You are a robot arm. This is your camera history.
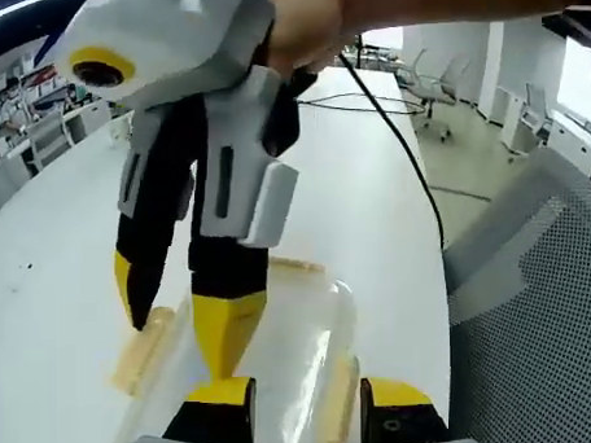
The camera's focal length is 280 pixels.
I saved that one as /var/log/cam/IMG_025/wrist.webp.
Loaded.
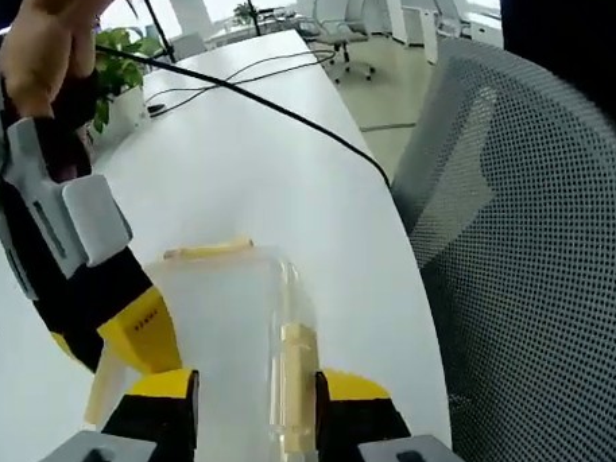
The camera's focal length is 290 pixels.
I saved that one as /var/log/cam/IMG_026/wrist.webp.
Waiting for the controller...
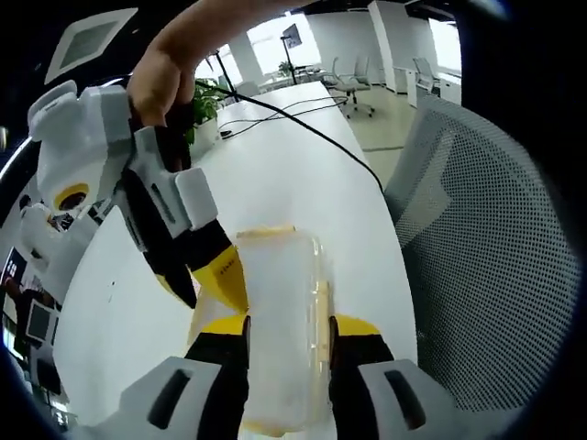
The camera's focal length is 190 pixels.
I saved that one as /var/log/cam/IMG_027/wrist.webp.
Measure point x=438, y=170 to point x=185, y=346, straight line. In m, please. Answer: 0.384
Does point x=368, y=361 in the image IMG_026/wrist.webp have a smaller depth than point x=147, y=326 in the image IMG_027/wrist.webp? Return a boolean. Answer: true
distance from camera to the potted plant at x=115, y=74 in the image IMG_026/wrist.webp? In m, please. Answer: 0.493
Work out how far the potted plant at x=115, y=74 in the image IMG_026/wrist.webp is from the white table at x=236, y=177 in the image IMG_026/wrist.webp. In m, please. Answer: 0.494
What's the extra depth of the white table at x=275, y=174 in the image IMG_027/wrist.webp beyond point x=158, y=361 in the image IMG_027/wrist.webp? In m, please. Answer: 0.218
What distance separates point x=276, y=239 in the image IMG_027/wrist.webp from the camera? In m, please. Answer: 0.275
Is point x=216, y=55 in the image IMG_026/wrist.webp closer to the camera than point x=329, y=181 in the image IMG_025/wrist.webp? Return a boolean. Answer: false
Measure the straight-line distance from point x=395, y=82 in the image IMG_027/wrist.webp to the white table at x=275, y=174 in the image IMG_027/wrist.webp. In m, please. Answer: 4.578
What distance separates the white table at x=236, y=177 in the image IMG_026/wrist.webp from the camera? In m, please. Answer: 0.354
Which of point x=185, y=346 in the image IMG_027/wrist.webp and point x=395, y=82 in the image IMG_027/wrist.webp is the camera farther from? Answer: point x=395, y=82 in the image IMG_027/wrist.webp
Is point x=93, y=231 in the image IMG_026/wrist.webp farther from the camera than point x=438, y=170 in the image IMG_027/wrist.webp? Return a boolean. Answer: false
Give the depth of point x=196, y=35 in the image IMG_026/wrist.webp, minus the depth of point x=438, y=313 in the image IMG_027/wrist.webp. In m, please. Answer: 2.396
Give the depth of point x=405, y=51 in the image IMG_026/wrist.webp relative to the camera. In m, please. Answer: 3.528
